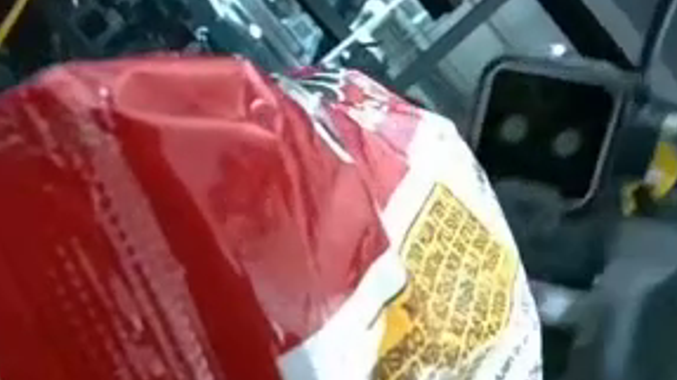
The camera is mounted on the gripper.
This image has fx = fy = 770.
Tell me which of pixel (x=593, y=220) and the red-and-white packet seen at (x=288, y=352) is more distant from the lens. pixel (x=593, y=220)
